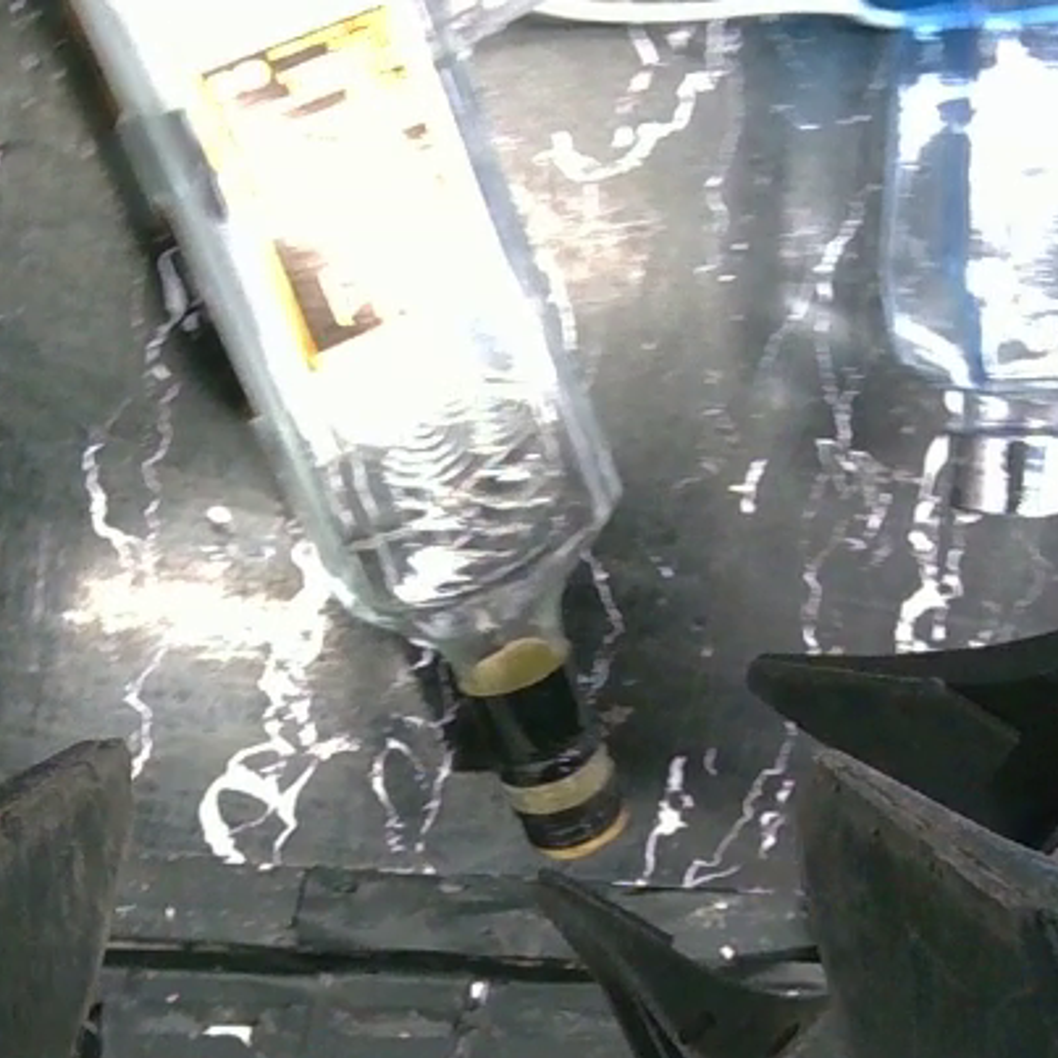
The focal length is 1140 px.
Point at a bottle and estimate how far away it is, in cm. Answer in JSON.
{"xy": [297, 116], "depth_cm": 21.2}
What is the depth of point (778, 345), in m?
0.329
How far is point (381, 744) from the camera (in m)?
0.322
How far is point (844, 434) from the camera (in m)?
0.345
